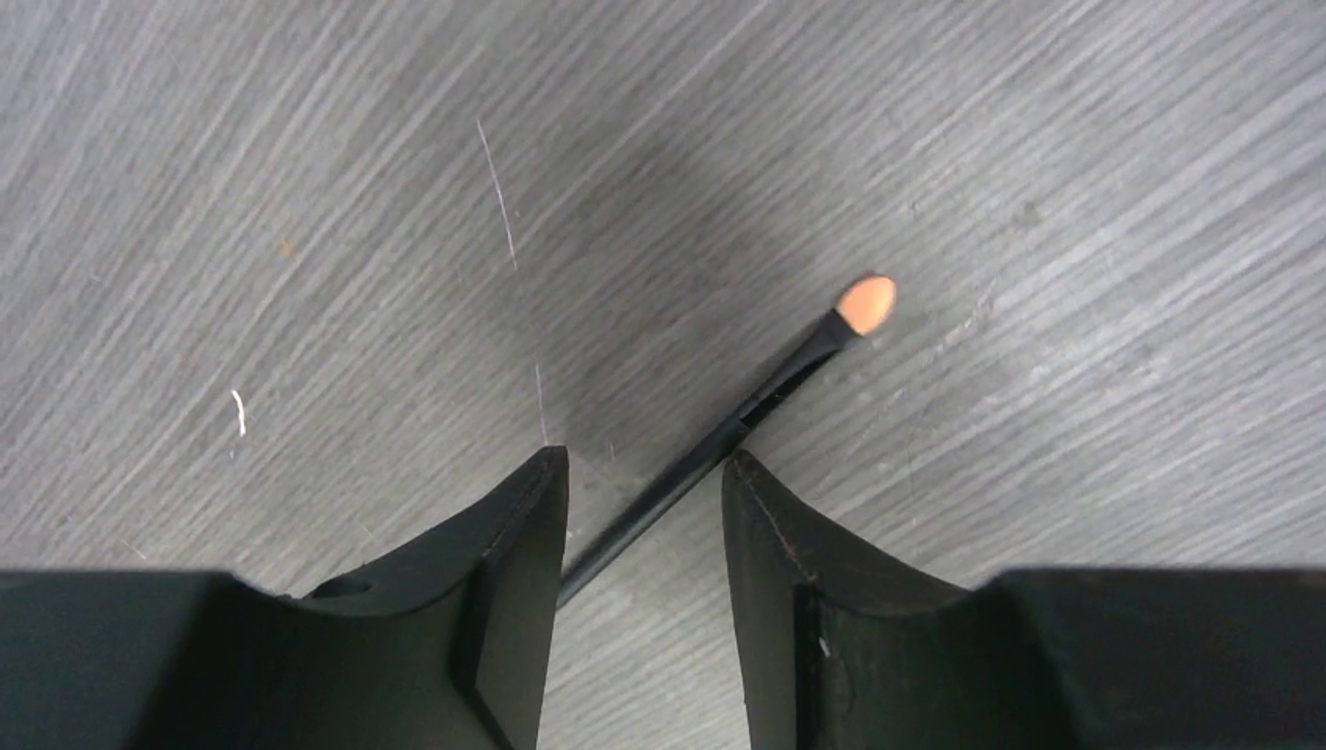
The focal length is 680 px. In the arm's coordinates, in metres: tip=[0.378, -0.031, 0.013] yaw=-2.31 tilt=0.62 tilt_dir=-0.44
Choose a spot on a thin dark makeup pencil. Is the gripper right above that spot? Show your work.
Thin dark makeup pencil: pixel (859, 316)
Spot straight below the gripper: (645, 458)
Gap right in the picture ≈ 0.043 m
Gap up in the picture ≈ 0.034 m
Picture right, in the arm's axes = (cos(yaw), sin(yaw)) = (cos(-2.31), sin(-2.31)) = (-0.674, -0.739)
Picture up, in the arm's axes = (-sin(yaw), cos(yaw)) = (0.739, -0.674)
Move = gap right * picture right + gap up * picture up = 0.043 * (-0.674, -0.739) + 0.034 * (0.739, -0.674) = (-0.004, -0.055) m
Goal = tip + move = (0.378, -0.031) + (-0.004, -0.055) = (0.374, -0.086) m
Length of the move = sqrt((-0.004)^2 + (-0.055)^2) = 0.055 m
Lined up (within 0.02 m)? 0.055 >= 0.02, so no
